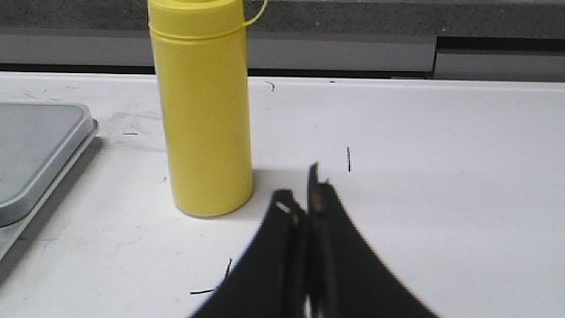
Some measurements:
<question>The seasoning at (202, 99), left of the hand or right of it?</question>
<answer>The answer is left.</answer>
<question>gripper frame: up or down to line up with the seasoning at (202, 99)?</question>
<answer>You'd move down.</answer>
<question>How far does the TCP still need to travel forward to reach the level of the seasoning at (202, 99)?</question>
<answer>221 mm ahead.</answer>
